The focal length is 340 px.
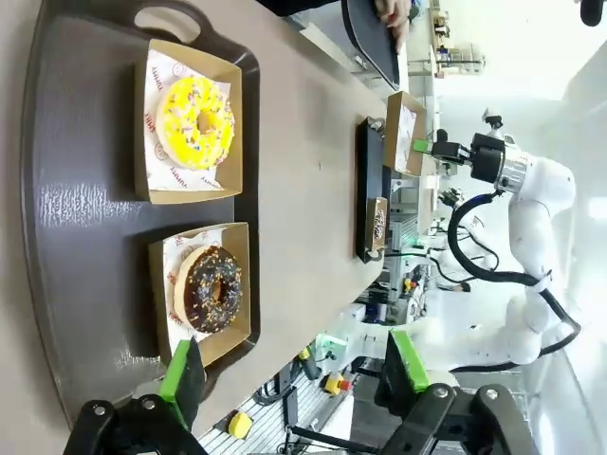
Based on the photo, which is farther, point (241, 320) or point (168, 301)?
point (241, 320)

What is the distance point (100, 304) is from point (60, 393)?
88 millimetres

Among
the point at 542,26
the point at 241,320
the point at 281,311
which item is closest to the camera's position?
the point at 241,320

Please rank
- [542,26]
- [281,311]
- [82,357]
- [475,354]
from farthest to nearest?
[542,26] → [475,354] → [281,311] → [82,357]

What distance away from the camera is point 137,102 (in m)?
0.262

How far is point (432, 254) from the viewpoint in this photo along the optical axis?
104.54 inches

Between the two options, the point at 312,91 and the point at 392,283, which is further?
the point at 392,283

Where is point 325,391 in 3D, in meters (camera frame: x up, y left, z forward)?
(-0.595, -0.085, 1.182)

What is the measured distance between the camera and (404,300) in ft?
8.443

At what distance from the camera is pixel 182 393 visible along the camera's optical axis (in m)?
0.100

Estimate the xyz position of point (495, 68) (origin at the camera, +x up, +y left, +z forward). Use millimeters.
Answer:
(2245, -2651, 3830)

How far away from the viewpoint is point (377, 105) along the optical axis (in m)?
1.007

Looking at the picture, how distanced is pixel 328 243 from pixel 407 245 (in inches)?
81.76

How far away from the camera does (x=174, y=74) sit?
0.968 feet

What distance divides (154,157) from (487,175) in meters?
0.574

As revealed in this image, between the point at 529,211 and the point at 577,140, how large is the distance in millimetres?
3782

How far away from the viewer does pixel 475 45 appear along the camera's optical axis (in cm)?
385.6

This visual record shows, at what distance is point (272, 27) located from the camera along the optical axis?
18.38 inches

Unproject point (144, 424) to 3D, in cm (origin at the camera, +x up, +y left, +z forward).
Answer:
(-5.4, 4.4, 7.9)

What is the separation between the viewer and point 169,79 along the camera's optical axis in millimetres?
291

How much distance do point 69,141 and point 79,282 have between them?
0.374ft

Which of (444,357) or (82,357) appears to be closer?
(82,357)

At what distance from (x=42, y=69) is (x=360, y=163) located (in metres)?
0.764
